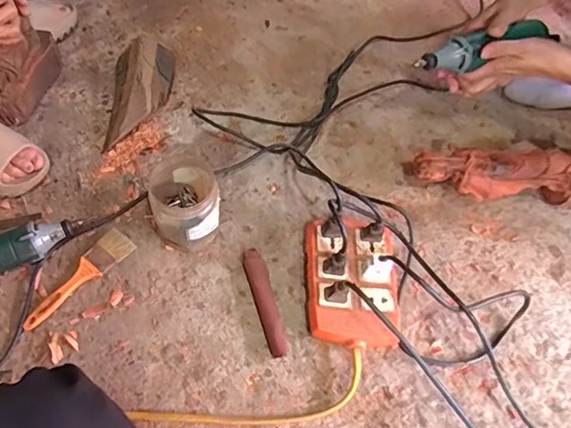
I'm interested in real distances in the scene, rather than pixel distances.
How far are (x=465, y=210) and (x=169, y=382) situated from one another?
1.643 ft

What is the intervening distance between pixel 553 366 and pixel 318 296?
294mm

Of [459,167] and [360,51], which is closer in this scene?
[459,167]

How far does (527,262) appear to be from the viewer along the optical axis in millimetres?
762

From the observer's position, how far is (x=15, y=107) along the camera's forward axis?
0.749 meters

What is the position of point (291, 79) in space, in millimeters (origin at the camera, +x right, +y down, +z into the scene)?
(6, -250, 915)

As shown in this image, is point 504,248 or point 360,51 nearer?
point 504,248

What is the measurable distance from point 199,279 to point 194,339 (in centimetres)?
8.6

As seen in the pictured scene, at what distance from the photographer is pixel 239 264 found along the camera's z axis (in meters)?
0.695

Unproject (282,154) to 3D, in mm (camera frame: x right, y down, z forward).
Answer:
(-9, -99, 813)

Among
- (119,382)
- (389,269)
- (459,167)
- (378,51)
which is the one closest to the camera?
(119,382)

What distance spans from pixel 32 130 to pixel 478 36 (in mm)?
714

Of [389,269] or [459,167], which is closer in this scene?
[389,269]

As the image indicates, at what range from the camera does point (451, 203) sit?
0.801 m

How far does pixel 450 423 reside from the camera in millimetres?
624

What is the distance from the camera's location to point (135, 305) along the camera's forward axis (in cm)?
63.7

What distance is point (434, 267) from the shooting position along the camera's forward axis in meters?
0.738

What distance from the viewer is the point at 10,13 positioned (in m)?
0.643

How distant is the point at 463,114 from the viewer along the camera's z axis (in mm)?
916

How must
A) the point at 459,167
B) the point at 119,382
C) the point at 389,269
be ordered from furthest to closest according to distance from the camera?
the point at 459,167 → the point at 389,269 → the point at 119,382

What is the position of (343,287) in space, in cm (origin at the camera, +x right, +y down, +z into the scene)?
(6.4, 8.9, 61.8)

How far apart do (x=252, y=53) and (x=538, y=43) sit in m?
0.461

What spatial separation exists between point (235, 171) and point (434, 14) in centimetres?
58.7
